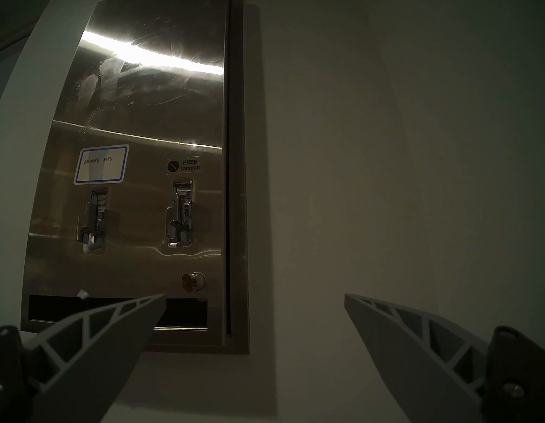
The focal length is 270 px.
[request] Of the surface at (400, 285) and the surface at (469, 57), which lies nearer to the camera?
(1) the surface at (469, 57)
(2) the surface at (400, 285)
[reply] (2) the surface at (400, 285)
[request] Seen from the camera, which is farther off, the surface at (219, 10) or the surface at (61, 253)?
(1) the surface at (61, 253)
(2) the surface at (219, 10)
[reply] (2) the surface at (219, 10)
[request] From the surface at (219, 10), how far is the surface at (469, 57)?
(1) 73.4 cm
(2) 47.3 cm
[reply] (2) 47.3 cm
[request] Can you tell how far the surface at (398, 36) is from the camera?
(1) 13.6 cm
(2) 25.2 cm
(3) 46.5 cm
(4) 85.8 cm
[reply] (3) 46.5 cm
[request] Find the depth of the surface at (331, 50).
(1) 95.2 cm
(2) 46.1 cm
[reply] (2) 46.1 cm
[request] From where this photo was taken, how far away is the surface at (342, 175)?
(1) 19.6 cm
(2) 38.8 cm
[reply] (2) 38.8 cm
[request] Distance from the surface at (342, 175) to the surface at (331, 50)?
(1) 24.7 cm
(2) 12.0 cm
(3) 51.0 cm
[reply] (1) 24.7 cm
